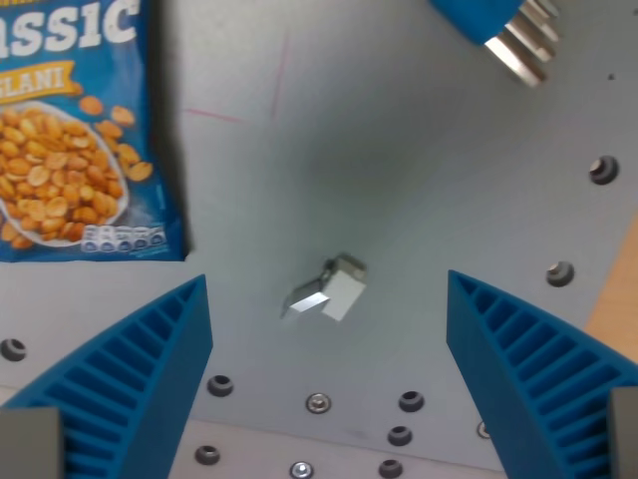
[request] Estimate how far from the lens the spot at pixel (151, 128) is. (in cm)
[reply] 32.2 centimetres
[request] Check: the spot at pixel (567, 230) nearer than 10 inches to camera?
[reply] no
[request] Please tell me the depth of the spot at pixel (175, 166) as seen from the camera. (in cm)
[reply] 35.8 centimetres
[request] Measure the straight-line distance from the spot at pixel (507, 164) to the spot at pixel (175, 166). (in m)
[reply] 0.198 metres
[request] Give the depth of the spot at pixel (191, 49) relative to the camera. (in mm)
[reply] 335 millimetres
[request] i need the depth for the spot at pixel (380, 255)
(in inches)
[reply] 15.0 inches
